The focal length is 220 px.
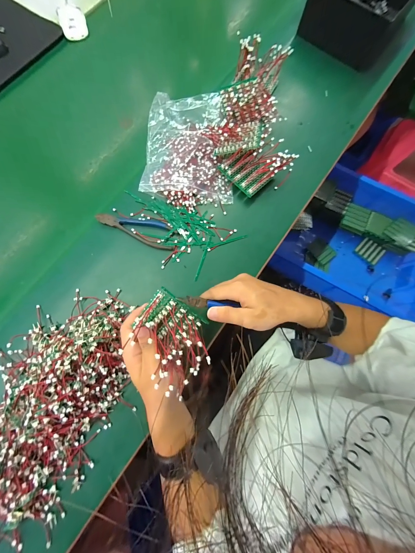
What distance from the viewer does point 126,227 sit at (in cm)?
40.1

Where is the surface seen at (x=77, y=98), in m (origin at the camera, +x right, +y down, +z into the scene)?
(-0.354, -0.485, 0.597)

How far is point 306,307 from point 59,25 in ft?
2.741

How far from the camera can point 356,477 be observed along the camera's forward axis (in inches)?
8.36

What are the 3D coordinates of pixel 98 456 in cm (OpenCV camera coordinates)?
(-16.4, 27.1, 33.1)

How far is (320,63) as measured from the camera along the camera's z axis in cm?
50.3

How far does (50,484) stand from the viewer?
313 millimetres

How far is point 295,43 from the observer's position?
1.663 ft

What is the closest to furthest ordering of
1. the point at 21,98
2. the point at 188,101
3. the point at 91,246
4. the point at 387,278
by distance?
1. the point at 91,246
2. the point at 188,101
3. the point at 21,98
4. the point at 387,278

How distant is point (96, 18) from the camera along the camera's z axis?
1.781ft

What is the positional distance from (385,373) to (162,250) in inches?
14.61

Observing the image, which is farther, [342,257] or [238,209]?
[342,257]

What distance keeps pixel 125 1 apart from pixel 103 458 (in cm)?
98.7

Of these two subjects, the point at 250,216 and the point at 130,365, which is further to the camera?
the point at 250,216

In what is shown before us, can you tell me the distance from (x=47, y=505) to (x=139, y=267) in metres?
0.362

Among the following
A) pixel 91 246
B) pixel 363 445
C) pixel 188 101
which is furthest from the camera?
pixel 188 101

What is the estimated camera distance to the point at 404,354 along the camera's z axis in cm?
27.8

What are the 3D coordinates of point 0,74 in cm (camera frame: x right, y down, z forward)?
(-47.7, -46.5, 50.5)

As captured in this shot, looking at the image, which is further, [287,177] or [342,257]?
[342,257]

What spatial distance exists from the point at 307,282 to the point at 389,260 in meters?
0.321

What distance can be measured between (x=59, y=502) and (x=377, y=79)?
0.992 metres

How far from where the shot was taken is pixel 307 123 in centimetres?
47.5

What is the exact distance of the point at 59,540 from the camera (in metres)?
0.306
